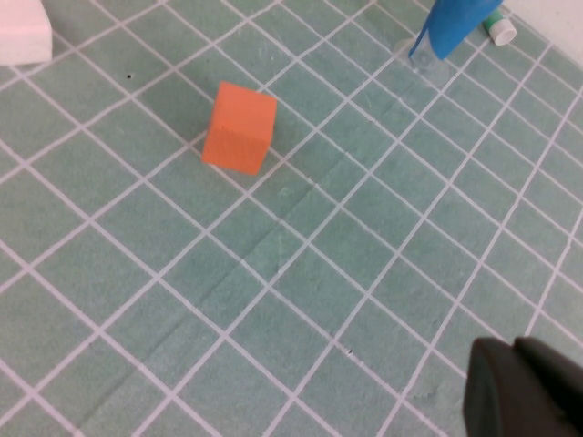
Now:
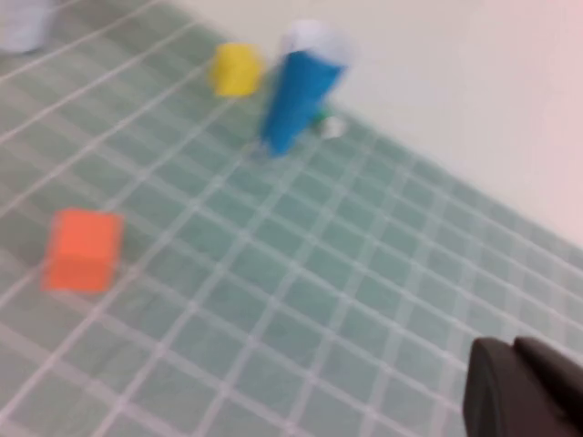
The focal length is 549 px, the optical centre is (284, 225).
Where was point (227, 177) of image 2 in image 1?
[384, 74]
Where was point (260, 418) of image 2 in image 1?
[401, 334]
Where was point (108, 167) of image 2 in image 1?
[265, 45]
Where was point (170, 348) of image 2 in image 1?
[314, 244]
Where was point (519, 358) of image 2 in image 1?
on the gripper
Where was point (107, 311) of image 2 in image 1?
[257, 197]
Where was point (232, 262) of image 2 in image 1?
[383, 168]
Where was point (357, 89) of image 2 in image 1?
out of view
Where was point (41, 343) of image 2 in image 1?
[193, 218]
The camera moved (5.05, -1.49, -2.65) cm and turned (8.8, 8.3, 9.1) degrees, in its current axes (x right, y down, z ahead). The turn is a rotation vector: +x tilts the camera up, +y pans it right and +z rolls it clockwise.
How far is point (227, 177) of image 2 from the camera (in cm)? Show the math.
Match in image 1: (384, 74)
Lens distortion: small
Without the rotation = (384, 74) rotated by (-8.8, -8.3, -9.1) degrees = (284, 156)
Shift in x = 284 − 227 = 57 px
Pixels from centre = 284 − 284 = 0 px
Depth = (focal length × move right − pixels from centre × move ahead) ÷ shift = (549 × 5.05 − 0 × (-2.65)) ÷ 57 = (2772.45 − 0) ÷ 57 = 2772.45 ÷ 57 = 48.6 cm
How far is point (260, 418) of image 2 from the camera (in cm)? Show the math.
Match in image 1: (401, 334)
Lens distortion: small
Without the rotation = (401, 334) rotated by (-8.8, -8.3, -9.1) degrees = (346, 407)
Shift in x = 346 − 260 = 86 px
Pixels from centre = 346 − 284 = 62 px
Depth = (focal length × move right − pixels from centre × move ahead) ÷ shift = (549 × 5.05 − 62 × (-2.65)) ÷ 86 = (2772.45 − (-164.3)) ÷ 86 = 2936.75 ÷ 86 = 34.1 cm
